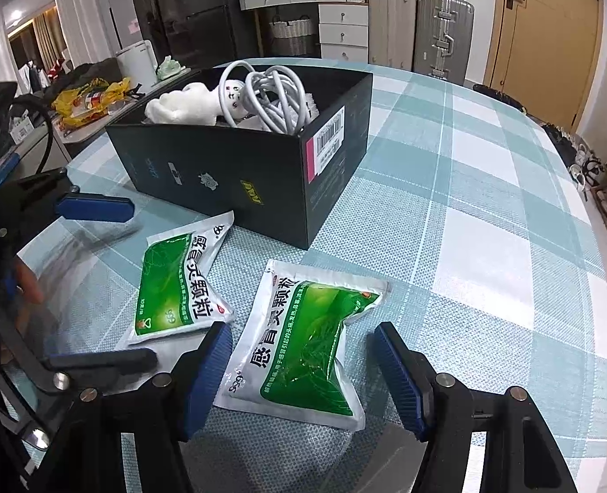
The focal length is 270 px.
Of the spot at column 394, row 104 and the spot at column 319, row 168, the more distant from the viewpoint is the spot at column 394, row 104.
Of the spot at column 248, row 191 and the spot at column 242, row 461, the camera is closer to the spot at column 242, row 461.
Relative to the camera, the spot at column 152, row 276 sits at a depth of 0.140 meters.
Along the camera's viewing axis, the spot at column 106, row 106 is 0.689 meters out.
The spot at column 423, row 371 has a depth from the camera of 0.077 meters.
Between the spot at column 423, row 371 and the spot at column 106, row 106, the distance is 1.123 meters.
